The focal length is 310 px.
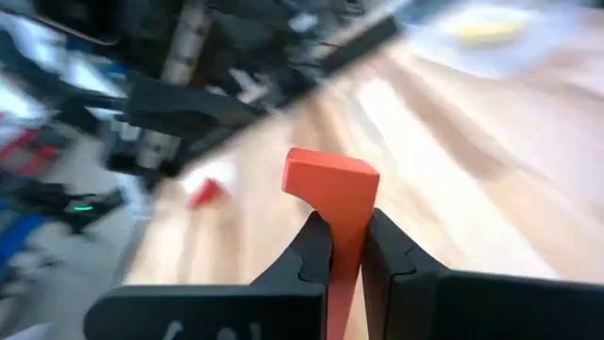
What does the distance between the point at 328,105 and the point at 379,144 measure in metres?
0.166

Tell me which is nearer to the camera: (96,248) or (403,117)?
(403,117)

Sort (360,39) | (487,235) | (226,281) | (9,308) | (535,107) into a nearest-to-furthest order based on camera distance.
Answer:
(487,235), (535,107), (226,281), (360,39), (9,308)

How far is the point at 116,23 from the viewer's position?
17.8 cm

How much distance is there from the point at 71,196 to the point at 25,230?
2.636m

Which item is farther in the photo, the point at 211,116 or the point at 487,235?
the point at 487,235

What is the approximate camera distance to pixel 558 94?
297mm

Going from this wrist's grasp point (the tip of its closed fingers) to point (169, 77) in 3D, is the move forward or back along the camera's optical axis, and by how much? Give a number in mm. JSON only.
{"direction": "forward", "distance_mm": 87}

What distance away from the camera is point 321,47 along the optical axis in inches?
25.80

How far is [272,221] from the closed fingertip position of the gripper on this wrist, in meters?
0.292

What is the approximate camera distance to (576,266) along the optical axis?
0.200 meters

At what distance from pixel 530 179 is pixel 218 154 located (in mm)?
522

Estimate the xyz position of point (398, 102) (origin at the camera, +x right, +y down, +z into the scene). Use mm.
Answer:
(128, -97, 423)

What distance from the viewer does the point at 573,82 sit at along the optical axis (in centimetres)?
29.7

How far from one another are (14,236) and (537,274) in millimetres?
3429

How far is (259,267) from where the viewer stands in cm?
35.0

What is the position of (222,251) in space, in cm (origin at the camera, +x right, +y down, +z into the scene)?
(-11.1, 10.5, 40.4)

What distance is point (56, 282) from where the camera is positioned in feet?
8.424

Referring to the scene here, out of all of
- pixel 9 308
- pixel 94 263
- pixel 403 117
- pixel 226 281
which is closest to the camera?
pixel 226 281

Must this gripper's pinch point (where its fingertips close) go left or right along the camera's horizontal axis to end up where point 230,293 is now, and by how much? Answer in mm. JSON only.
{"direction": "left", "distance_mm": 19}

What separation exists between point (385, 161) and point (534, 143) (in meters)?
0.143

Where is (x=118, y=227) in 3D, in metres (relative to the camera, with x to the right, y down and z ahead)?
(-0.396, 0.115, 0.638)

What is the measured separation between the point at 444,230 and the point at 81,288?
282.1cm

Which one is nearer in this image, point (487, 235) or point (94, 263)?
point (487, 235)

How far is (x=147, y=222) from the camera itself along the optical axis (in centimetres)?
58.4

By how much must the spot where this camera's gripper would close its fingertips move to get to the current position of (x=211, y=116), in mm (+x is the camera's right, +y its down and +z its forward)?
(-66, -51, 71)

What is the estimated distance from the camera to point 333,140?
0.445m
